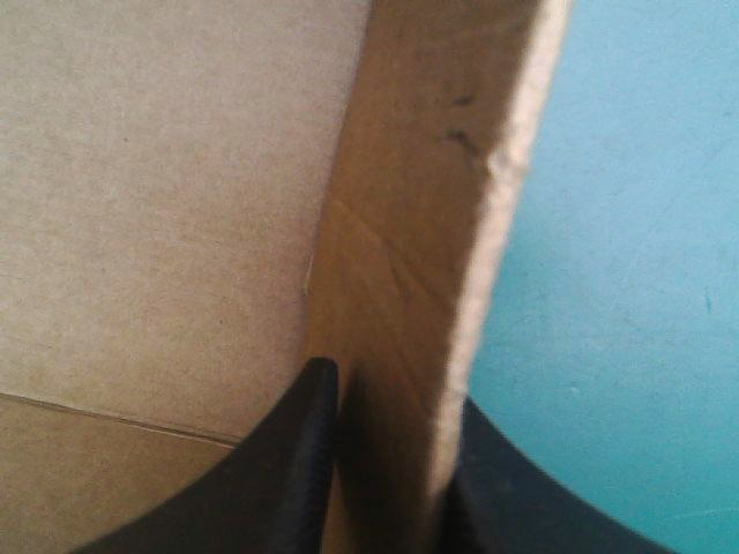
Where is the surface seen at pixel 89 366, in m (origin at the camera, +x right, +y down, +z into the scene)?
(-0.092, 0.038, 0.190)

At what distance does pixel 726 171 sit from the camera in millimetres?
164

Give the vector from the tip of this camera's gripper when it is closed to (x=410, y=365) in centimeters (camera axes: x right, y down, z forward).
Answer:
(0.5, -1.4, -3.1)

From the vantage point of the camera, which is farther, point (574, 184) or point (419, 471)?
point (574, 184)

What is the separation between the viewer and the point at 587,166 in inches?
6.58

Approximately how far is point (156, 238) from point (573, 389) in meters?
0.14

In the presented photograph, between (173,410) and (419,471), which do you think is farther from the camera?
(173,410)

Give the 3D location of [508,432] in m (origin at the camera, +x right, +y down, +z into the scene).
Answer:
(0.045, 0.059, 0.186)

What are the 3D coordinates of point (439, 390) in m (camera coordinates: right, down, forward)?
(0.010, 0.020, 0.081)

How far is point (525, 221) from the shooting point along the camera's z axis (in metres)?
0.17

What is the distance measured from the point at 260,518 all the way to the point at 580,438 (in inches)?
5.76

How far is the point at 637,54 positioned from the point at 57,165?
0.571ft

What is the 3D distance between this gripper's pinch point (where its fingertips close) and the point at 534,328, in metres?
0.08

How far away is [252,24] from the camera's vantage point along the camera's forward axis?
16.6 centimetres

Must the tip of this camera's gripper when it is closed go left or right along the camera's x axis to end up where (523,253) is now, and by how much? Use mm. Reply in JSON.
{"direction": "right", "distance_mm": 46}

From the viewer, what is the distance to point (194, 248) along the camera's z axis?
18.0 cm

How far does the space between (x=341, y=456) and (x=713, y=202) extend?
12.8 centimetres

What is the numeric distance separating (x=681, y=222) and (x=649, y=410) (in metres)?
0.06

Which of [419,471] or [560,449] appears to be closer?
[419,471]

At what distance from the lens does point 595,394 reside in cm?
18.1

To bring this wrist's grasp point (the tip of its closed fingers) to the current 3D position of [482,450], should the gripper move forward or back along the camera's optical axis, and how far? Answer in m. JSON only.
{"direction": "back", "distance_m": 0.039}

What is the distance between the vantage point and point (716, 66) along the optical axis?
159 millimetres

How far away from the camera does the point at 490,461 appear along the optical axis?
0.265 feet

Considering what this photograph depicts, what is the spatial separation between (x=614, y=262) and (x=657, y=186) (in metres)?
0.03

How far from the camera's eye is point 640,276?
0.17m
